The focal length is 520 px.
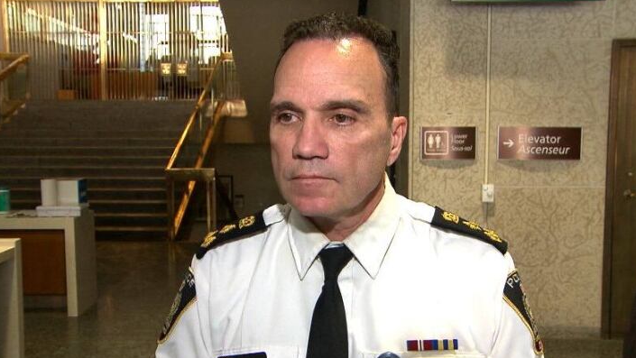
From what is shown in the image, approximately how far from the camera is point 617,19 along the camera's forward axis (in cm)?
321

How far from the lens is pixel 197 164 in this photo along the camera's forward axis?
780 centimetres

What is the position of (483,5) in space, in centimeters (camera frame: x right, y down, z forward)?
(100, -105, 318)

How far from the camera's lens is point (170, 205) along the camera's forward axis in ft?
22.1

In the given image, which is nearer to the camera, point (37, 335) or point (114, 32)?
point (37, 335)

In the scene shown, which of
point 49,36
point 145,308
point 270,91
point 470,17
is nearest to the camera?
point 470,17

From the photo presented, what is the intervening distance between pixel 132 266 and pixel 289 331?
16.0ft

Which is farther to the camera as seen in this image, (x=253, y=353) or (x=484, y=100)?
(x=484, y=100)

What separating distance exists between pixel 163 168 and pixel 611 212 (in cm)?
619

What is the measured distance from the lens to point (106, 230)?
6.88 metres

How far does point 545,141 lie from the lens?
3.23m

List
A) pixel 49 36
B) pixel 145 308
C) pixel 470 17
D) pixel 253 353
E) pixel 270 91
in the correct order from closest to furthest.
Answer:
pixel 253 353
pixel 470 17
pixel 145 308
pixel 270 91
pixel 49 36

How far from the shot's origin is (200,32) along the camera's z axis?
458 inches

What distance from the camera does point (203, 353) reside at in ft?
3.56

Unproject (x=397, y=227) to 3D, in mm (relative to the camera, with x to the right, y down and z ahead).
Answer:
(166, 102, 1102)

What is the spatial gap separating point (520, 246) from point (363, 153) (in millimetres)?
2689

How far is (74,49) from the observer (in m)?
11.6

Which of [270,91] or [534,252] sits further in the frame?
[270,91]

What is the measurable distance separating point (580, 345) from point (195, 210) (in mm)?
5328

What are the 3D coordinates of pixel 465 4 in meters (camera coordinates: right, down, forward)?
(0.88, -1.05, 3.17)

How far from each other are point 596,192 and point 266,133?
6.70 meters

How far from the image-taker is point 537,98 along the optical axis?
127 inches

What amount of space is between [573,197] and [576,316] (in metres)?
0.76
